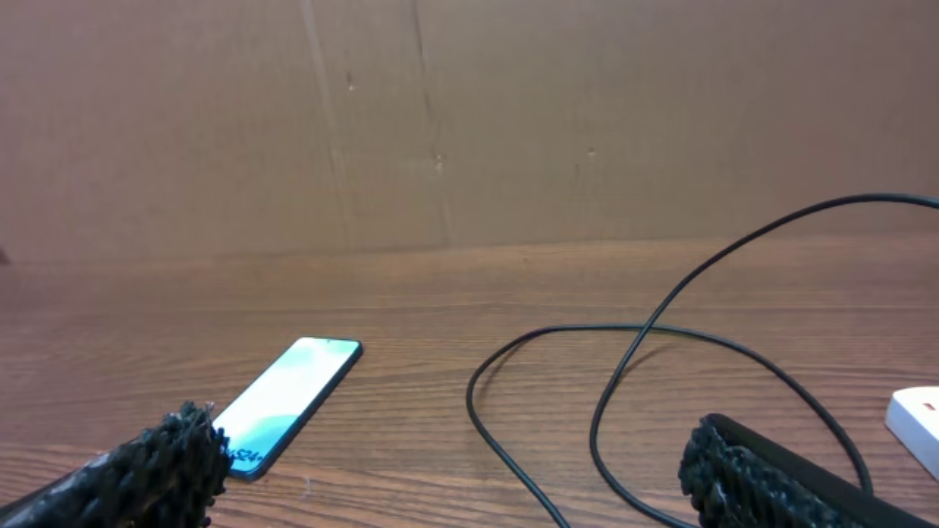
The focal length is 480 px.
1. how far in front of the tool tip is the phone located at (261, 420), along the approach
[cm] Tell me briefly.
Roughly 21.8 cm.
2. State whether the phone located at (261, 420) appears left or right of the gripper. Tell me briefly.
My answer: left.
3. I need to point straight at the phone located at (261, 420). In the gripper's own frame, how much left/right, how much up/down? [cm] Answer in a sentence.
Shift 16.4 cm left and 20.1 cm down.
